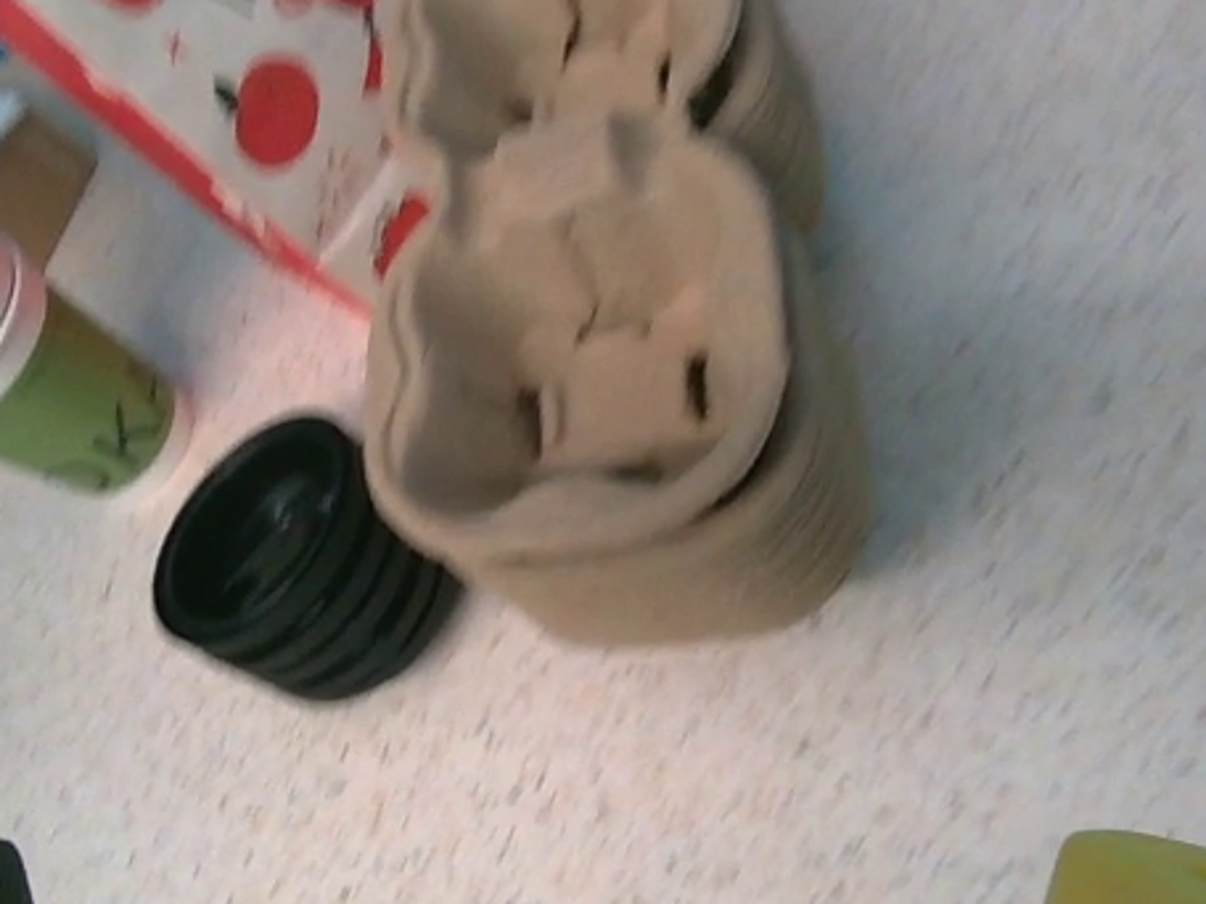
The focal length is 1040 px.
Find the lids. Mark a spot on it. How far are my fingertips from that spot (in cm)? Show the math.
Where the fingertips would meet: pixel (529, 884), depth: about 9.3 cm
Lids: pixel (305, 564), depth: about 31.3 cm
Forward = object depth - fingertip depth = 31.3 - 9.3 = 22.0 cm
Right of the fingertips: about -6.4 cm
Down from the fingertips: about -1.5 cm
Total distance = sqrt(forward^2 + right^2 + down^2) = sqrt(22.0^2 + (-6.4)^2 + (-1.5)^2) = 23.0 cm
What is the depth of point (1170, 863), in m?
0.080
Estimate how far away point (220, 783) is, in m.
0.393
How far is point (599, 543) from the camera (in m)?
0.225
